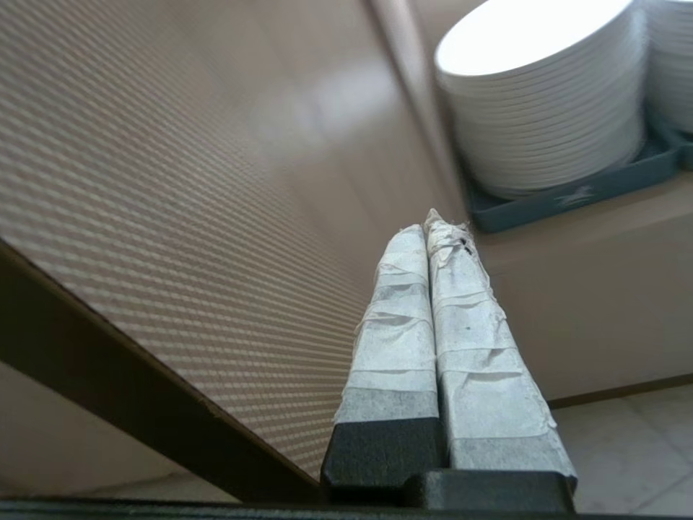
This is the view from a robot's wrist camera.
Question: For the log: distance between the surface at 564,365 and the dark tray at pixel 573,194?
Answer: About 30.4 cm

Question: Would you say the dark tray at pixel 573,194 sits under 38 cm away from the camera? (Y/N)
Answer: N

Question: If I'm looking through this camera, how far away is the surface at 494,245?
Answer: About 62.1 cm

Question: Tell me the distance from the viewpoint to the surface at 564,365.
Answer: About 73.3 cm

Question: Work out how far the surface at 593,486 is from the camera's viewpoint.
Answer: About 71.3 cm

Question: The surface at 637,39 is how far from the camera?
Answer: About 51.4 cm

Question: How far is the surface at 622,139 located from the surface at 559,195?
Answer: About 10.4 cm

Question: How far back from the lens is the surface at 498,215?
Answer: About 61.9 cm

